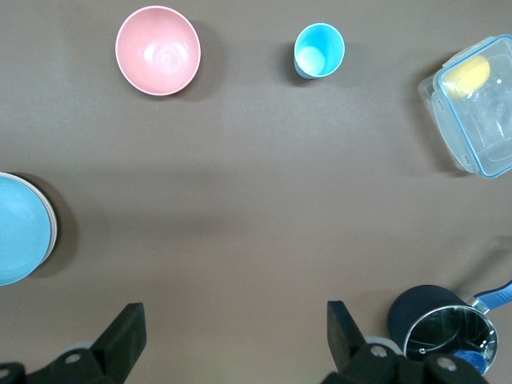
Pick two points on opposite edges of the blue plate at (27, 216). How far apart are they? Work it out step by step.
True size ≈ 17.0 cm
Edge pixels: (28, 182), (28, 274)
Size in the image = 274 - 182 = 92 px
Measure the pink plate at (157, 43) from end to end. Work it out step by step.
True size ≈ 13.8 cm
Edge pixels: (128, 80), (187, 21)
Size in the image = sqrt((187 - 128)^2 + (80 - 21)^2) = 83 px
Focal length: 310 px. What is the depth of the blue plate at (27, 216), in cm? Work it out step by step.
Distance from the camera = focal length * true size / size in the image = 310 * 17.0 / 92 = 57.3 cm
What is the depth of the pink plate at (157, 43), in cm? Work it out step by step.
Distance from the camera = focal length * true size / size in the image = 310 * 13.8 / 83 = 51.5 cm
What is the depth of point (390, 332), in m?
0.619
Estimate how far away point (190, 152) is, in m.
0.575
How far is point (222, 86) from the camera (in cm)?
55.6
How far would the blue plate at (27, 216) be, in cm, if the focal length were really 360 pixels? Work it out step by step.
Distance from the camera = focal length * true size / size in the image = 360 * 17.0 / 92 = 66.5 cm
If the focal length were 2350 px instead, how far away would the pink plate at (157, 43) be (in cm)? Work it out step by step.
Distance from the camera = focal length * true size / size in the image = 2350 * 13.8 / 83 = 390.7 cm
